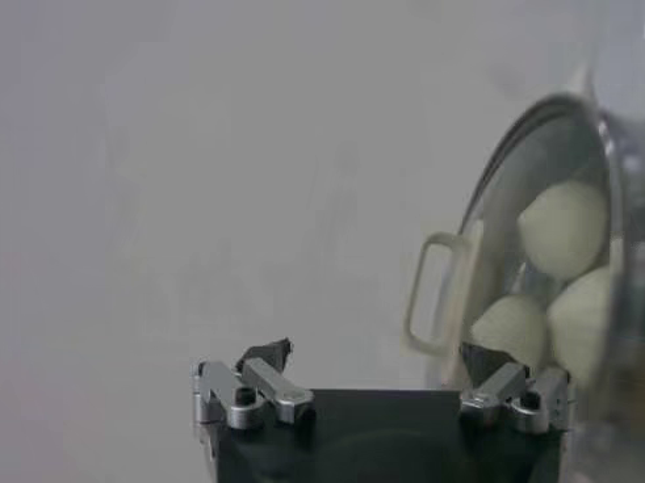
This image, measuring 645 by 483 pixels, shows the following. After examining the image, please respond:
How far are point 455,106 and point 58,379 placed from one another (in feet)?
2.34

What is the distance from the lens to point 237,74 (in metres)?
0.70

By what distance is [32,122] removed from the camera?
0.69 m

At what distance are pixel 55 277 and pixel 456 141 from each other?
2.077 feet

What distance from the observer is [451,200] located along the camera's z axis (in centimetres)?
65.1

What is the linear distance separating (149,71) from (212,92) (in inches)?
4.11

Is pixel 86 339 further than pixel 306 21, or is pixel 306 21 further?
pixel 306 21

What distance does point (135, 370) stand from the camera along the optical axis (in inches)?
25.00

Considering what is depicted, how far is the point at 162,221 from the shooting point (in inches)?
26.33

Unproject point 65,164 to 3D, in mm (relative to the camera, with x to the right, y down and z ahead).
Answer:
(-385, -115, 681)

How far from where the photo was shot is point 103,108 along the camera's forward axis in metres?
0.69

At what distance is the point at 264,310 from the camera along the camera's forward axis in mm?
645

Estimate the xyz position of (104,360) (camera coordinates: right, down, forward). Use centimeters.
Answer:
(-30.9, 16.9, 63.9)

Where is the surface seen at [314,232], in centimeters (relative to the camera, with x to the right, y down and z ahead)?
(-1.0, -1.3, 66.4)

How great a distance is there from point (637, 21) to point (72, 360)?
1047 mm

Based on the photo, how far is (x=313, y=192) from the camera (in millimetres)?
675

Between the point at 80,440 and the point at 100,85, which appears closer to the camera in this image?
the point at 80,440

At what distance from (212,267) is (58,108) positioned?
344 mm

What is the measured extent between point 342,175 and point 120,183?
33.6 centimetres

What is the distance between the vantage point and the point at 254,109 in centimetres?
68.9
